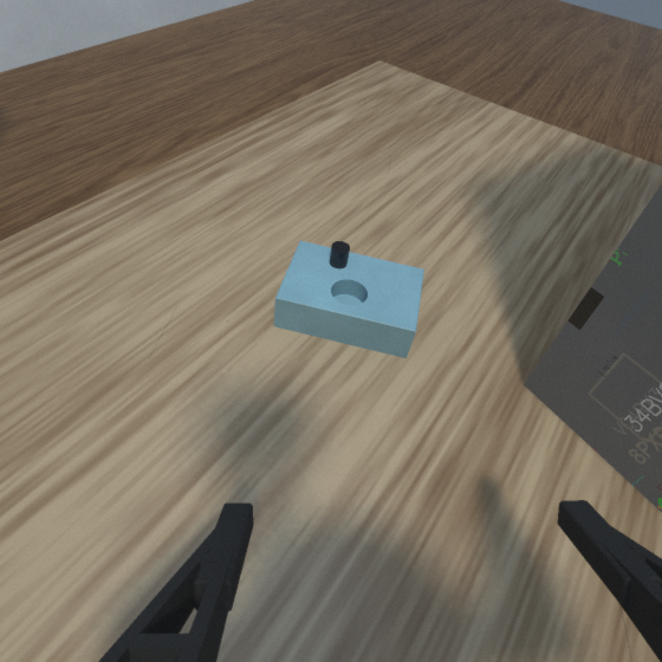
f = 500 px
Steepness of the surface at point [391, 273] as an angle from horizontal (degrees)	0 deg
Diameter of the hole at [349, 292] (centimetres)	1.8 centimetres
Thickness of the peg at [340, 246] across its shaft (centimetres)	0.9 centimetres
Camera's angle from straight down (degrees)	43 deg
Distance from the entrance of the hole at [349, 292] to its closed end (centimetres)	1.0 centimetres
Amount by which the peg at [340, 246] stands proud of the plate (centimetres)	1.0 centimetres
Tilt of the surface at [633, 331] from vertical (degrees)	0 deg
